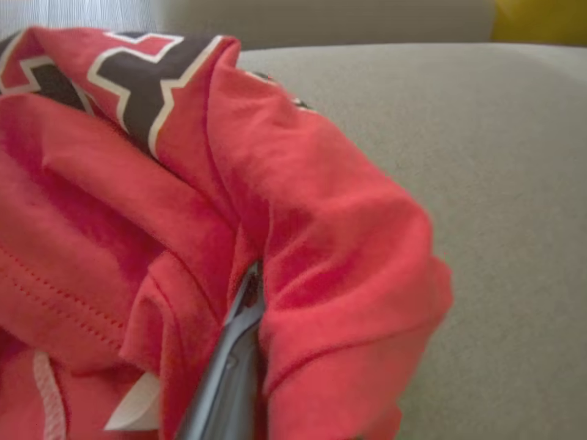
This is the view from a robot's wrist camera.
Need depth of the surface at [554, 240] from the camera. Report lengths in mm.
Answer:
Roughly 257 millimeters
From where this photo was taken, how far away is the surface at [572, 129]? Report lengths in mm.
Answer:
Roughly 334 millimeters
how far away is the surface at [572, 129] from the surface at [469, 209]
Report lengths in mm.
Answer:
Roughly 193 millimeters
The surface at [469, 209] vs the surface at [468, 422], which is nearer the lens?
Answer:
The surface at [468, 422]
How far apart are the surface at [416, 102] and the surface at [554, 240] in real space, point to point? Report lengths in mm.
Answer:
Roughly 164 millimeters
